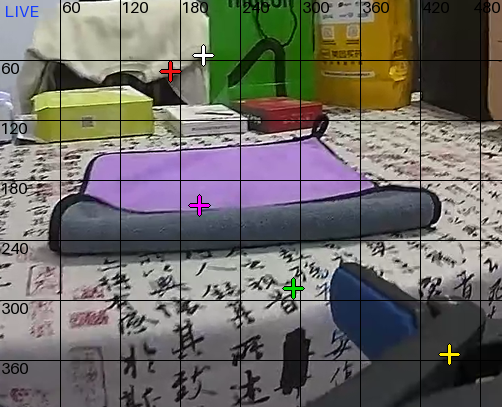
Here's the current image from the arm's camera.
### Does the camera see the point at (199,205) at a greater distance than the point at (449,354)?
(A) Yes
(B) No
(A) Yes

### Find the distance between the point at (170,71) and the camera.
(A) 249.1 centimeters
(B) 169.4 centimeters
(B) 169.4 centimeters

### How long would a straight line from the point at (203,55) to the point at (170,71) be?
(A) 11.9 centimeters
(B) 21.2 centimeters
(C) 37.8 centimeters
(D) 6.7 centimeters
(A) 11.9 centimeters

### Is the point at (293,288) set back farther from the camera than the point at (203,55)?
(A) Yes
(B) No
(B) No

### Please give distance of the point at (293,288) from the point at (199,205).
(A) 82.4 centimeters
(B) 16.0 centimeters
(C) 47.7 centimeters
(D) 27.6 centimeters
(B) 16.0 centimeters

